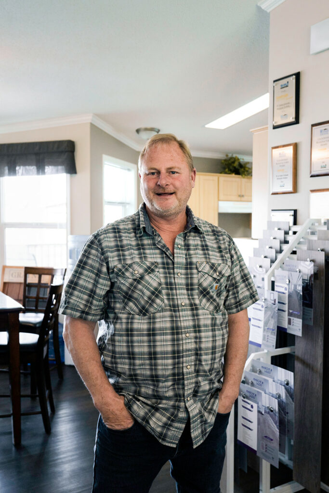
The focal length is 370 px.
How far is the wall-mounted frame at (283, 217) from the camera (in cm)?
202.7
